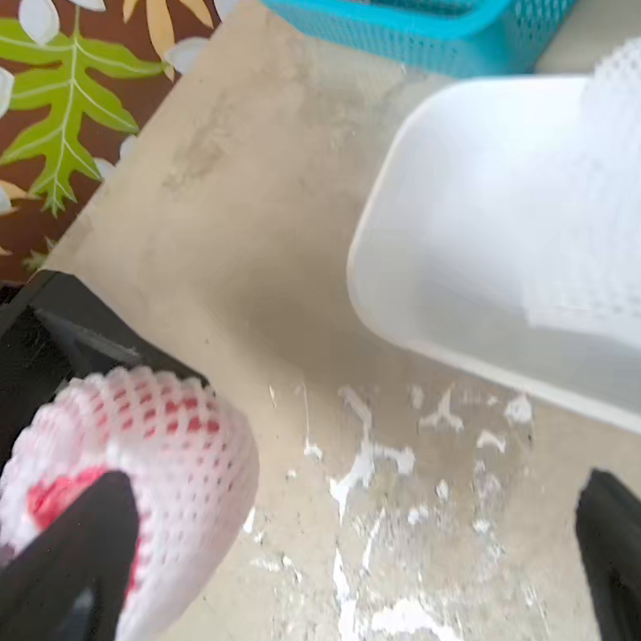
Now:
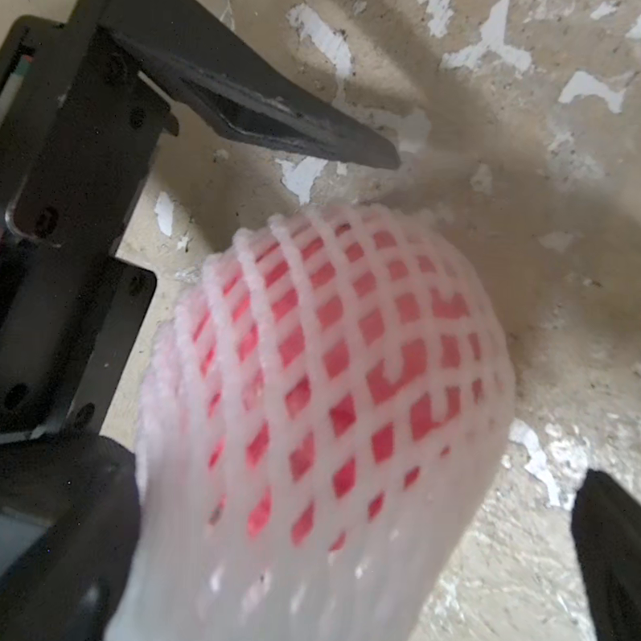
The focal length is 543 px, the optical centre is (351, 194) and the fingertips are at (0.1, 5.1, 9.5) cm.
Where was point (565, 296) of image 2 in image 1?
[488, 560]
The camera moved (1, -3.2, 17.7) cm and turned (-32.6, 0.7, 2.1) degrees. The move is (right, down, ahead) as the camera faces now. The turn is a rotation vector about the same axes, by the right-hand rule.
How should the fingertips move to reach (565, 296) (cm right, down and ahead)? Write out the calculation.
Same point in image 1: (488, 560)
Lens distortion: small
Corrected for the turn = (488, 560) rotated by (32.6, -0.7, -2.1) degrees = (464, 203)
Disparity in x = 464 - 565 = -101 px
Pixels from centre = 464 - 351 = 113 px
Depth = (focal length · move right - pixels from centre · move ahead) / disparity = (543 · 1 - 113 · 17.7) / (-101) = (543 - 2000.1) / (-101) = -1457.1 / (-101) = 14.4 cm
Right of the camera ≈ 5.7 cm
Down from the camera ≈ 2.5 cm
Offset = (right, down, depth) - fingertips = (5.7, 2.5, 14.4) - (0.1, 5.1, 9.5) = (5.6, -2.6, 4.9) cm
Between the fingers? no
